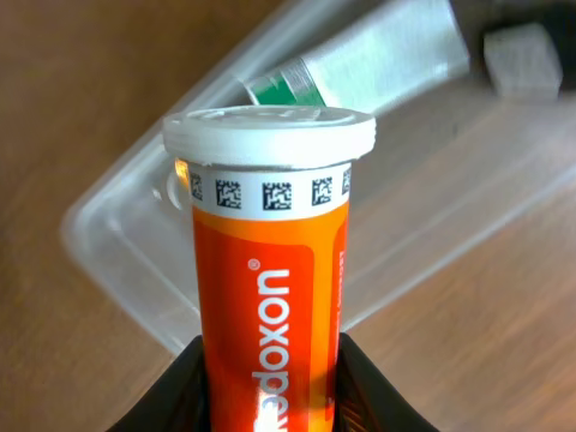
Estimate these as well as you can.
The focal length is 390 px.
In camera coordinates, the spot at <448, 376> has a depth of 0.331m.
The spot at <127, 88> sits 0.253m from the camera.
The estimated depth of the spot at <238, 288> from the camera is 0.069m.
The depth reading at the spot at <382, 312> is 0.310m.
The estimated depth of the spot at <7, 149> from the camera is 0.263m.
